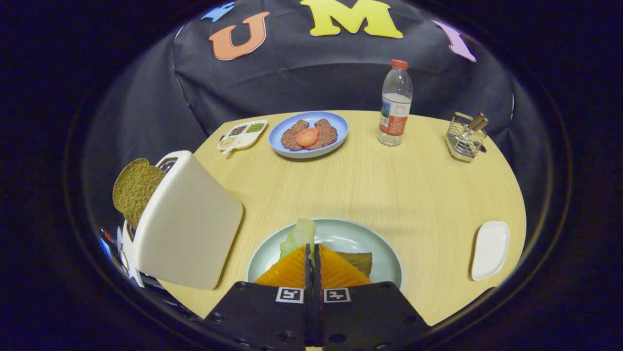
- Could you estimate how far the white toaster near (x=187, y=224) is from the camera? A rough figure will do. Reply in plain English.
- The depth of the white toaster near (x=187, y=224) is 142 mm.
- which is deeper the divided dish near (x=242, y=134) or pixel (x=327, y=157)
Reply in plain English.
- Looking at the divided dish near (x=242, y=134) and pixel (x=327, y=157), the one further back is the divided dish near (x=242, y=134).
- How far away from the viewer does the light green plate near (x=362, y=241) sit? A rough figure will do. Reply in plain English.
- Looking through the camera, the light green plate near (x=362, y=241) is about 189 mm away.
